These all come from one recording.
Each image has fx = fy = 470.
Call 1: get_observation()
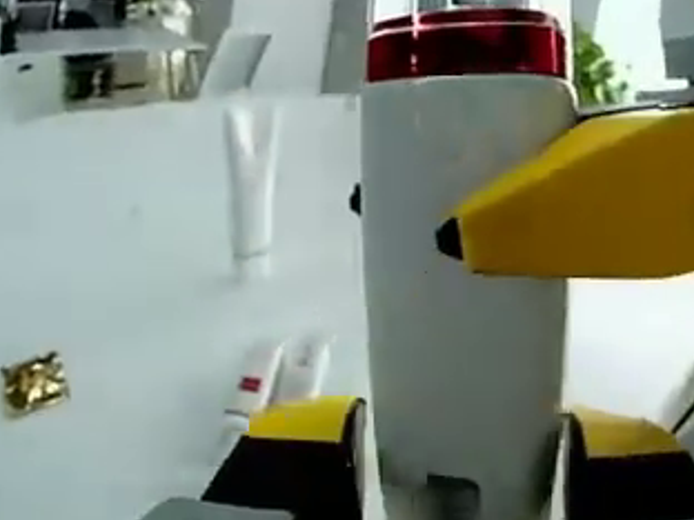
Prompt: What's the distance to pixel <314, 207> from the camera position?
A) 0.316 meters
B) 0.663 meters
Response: B

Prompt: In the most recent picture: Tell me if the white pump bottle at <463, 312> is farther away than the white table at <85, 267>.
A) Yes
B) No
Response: B

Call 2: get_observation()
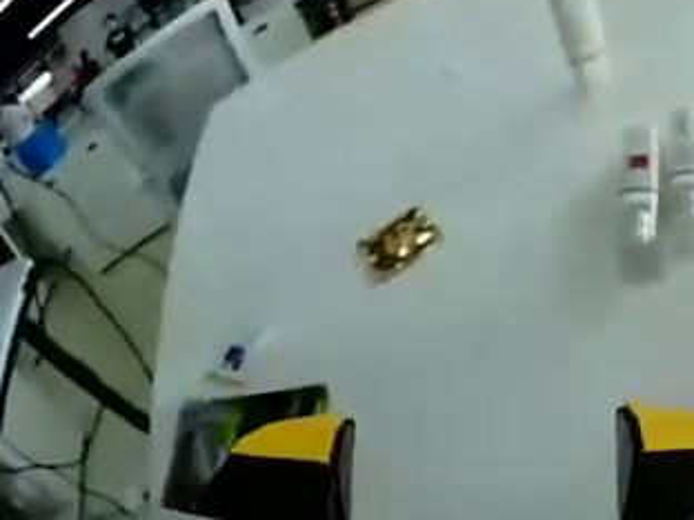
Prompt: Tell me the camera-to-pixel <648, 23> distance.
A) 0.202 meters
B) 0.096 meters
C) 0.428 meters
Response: C

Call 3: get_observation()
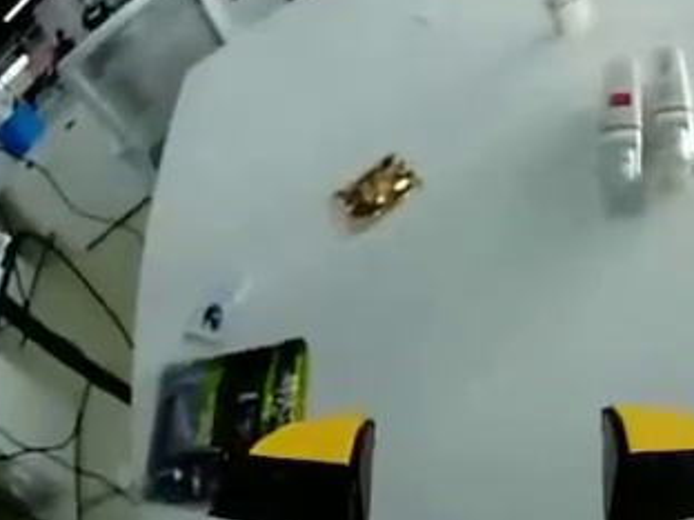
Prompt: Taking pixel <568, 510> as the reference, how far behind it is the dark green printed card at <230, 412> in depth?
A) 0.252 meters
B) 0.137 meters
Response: B

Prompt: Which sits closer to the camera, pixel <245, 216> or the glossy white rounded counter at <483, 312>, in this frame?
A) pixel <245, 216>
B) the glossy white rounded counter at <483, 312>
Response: B

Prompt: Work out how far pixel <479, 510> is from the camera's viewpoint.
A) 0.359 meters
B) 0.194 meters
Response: B

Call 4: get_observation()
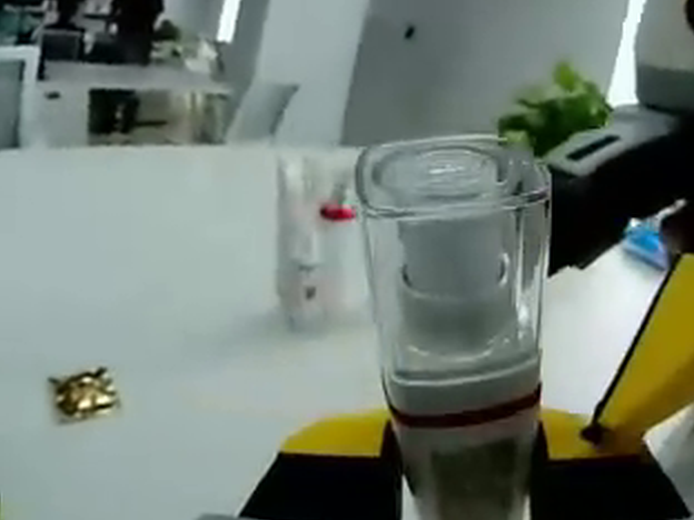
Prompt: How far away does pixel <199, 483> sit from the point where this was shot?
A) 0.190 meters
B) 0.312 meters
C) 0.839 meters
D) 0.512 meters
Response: B

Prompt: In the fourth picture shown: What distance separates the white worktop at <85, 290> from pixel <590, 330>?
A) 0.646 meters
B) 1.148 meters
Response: A

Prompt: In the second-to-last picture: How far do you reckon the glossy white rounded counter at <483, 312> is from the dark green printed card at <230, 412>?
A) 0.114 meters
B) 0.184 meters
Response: B

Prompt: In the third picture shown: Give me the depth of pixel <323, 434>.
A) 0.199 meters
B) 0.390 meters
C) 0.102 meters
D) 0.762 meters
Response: C

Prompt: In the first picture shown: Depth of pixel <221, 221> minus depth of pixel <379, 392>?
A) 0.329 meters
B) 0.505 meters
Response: B

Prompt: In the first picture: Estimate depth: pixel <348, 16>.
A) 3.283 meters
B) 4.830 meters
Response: A

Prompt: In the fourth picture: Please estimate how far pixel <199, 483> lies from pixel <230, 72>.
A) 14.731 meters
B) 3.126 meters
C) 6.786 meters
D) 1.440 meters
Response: B

